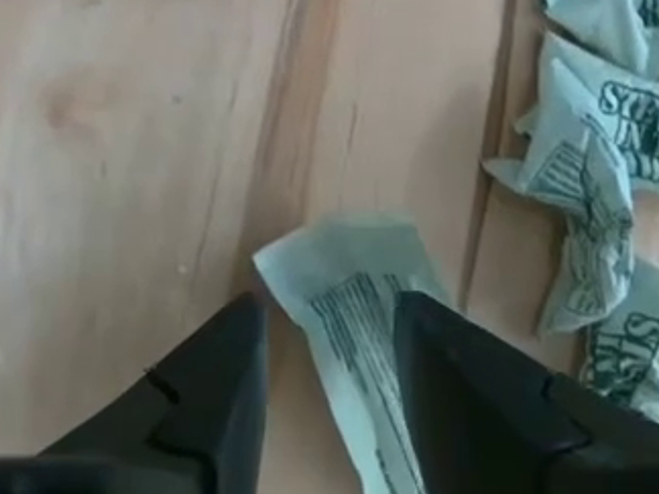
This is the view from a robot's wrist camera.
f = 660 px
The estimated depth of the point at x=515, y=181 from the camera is 12 cm.
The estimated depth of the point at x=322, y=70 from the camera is 12 cm.
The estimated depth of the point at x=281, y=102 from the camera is 12 cm.
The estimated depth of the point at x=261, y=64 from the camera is 12 cm.
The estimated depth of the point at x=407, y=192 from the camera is 13 cm.
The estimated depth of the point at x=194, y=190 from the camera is 11 cm.
